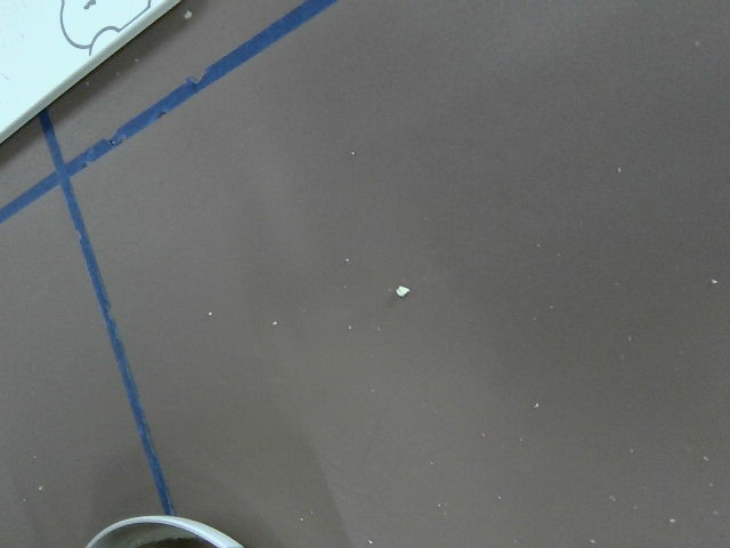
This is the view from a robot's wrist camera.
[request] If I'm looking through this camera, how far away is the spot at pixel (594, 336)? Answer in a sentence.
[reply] Looking through the camera, the spot at pixel (594, 336) is about 239 millimetres away.
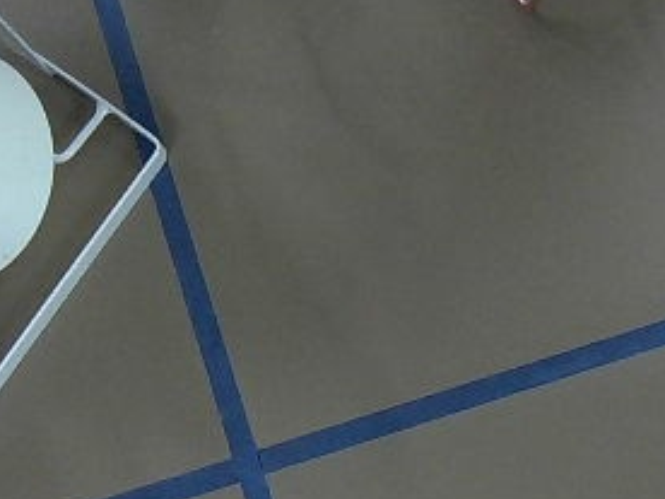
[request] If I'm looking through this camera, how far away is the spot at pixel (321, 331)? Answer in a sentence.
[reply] Looking through the camera, the spot at pixel (321, 331) is about 441 millimetres away.
